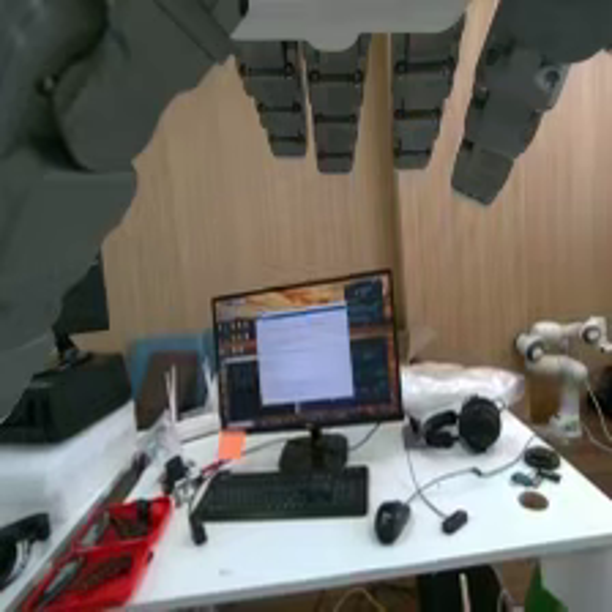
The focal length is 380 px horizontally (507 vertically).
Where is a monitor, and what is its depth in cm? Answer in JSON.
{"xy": [312, 359], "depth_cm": 107.1}
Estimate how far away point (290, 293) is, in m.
1.083
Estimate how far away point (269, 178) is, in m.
2.635
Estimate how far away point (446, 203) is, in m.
2.438
